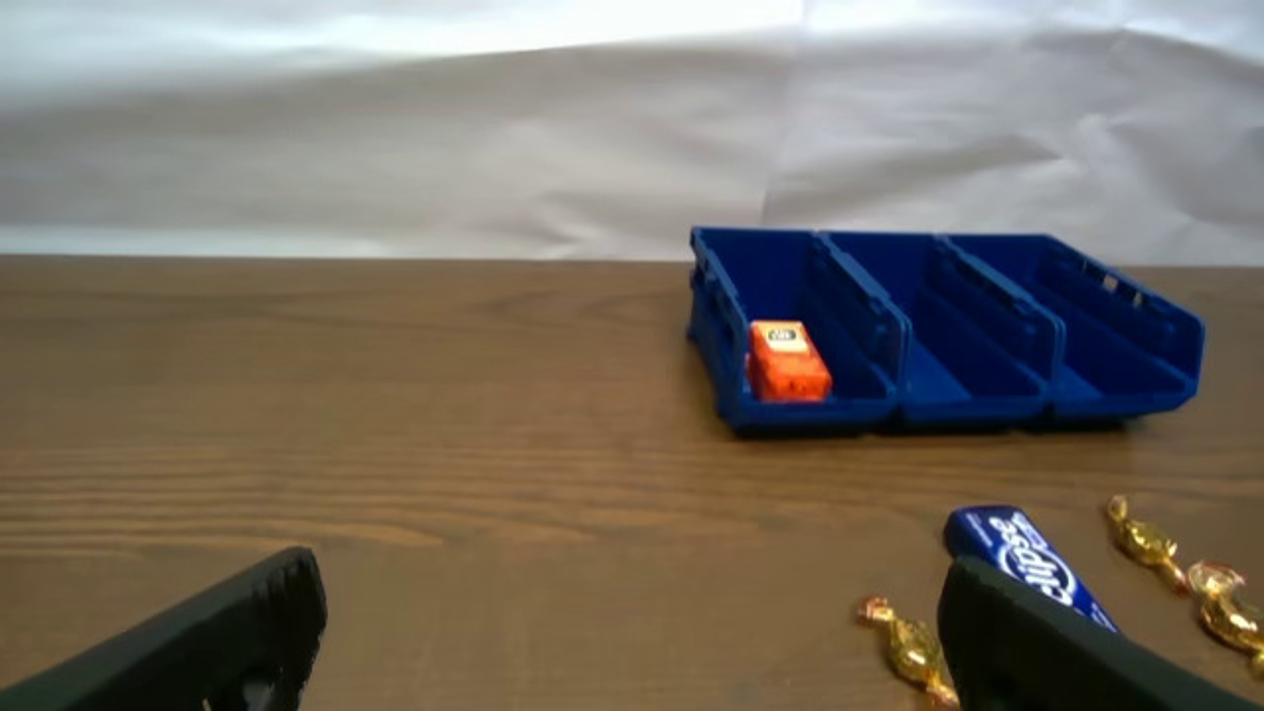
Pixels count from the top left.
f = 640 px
### Where is the orange candy located with respect to the camera? Answer as x, y, z in metres, with axes x right, y up, z backward.
0.103, -0.009, -0.390

